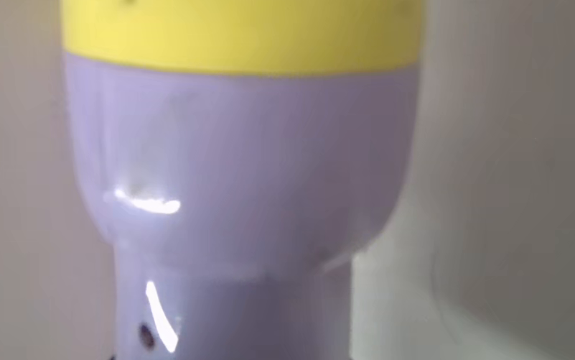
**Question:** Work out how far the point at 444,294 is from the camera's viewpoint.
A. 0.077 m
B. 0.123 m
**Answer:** B.

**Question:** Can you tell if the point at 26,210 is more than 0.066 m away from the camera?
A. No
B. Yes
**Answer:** B.

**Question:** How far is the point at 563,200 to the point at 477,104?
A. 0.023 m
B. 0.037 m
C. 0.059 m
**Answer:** A.

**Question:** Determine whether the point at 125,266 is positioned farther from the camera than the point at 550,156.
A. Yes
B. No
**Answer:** B.

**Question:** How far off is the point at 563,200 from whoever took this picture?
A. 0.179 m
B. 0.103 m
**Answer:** B.

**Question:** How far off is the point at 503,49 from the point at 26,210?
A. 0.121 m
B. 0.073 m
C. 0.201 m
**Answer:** A.

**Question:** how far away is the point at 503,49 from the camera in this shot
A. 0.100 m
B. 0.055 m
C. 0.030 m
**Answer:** A.

